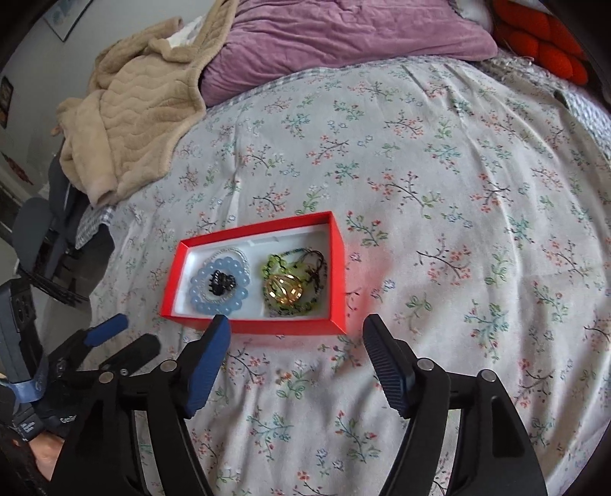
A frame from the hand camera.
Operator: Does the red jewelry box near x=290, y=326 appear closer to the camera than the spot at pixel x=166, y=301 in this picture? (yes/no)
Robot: Yes.
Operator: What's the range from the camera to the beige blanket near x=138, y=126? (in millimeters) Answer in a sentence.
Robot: It's 488 mm away.
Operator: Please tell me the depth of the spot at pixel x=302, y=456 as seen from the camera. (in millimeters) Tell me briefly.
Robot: 152 mm or so.
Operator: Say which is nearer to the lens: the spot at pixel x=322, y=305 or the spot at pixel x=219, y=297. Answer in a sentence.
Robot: It looks like the spot at pixel x=322, y=305 is nearer.
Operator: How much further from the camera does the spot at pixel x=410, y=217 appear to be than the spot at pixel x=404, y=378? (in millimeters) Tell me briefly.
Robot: Roughly 147 mm.
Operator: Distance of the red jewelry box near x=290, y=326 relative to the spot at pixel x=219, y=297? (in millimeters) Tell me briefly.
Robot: Approximately 85 mm.
